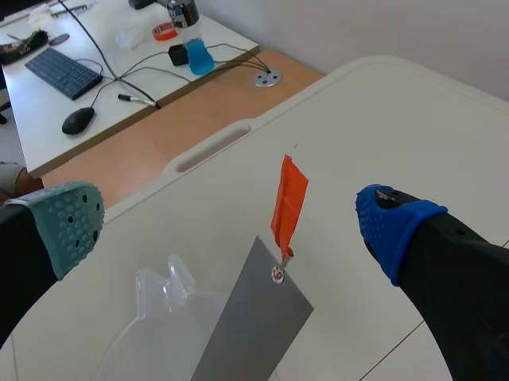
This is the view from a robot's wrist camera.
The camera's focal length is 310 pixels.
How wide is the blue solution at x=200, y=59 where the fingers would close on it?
About 0.056 m.
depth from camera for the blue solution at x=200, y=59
The depth is 0.847 m.
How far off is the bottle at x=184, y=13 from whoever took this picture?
It's 0.736 m away.
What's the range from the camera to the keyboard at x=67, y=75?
0.979 m from the camera.
